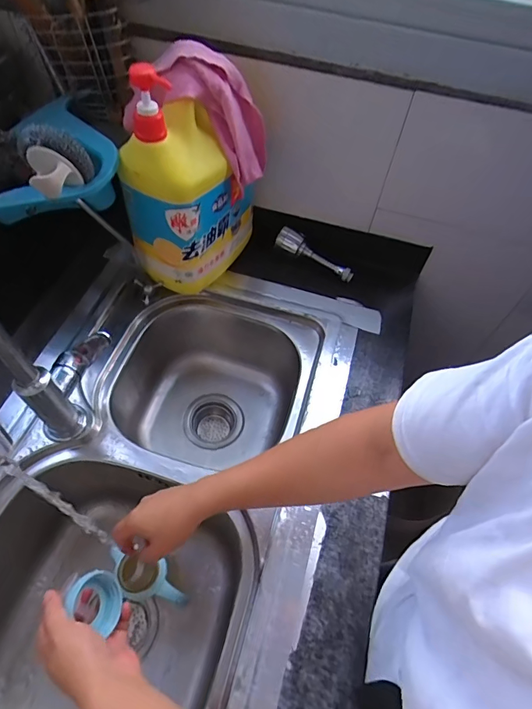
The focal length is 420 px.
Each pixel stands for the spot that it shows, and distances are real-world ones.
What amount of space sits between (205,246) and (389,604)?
1.697 ft

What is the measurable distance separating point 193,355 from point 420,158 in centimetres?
52.3

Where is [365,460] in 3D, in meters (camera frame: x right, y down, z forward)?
(0.092, 0.098, 0.391)

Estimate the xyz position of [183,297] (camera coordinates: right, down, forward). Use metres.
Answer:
(-0.143, -0.099, 0.726)

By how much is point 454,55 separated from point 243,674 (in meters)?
0.742

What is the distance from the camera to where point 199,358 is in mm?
814

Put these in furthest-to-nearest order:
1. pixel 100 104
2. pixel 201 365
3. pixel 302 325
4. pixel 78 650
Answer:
pixel 201 365
pixel 302 325
pixel 100 104
pixel 78 650

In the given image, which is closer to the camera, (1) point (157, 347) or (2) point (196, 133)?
(2) point (196, 133)

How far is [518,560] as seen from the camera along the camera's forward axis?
0.724ft

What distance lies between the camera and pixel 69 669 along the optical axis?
354mm

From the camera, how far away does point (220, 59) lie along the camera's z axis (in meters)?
0.515

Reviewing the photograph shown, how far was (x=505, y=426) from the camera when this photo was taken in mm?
260

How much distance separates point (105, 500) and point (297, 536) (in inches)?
12.97

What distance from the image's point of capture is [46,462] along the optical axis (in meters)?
0.570

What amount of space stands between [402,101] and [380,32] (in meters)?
0.091

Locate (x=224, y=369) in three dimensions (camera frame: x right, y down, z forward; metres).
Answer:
(-0.080, 0.029, 0.826)

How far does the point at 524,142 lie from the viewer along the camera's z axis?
56.8 cm

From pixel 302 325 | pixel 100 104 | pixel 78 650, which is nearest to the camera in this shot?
pixel 78 650

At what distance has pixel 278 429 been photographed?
0.777 m

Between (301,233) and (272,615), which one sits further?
(301,233)

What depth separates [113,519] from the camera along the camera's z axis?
65.6 cm

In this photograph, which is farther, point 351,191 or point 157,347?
point 351,191

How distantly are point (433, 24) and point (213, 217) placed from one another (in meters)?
0.343
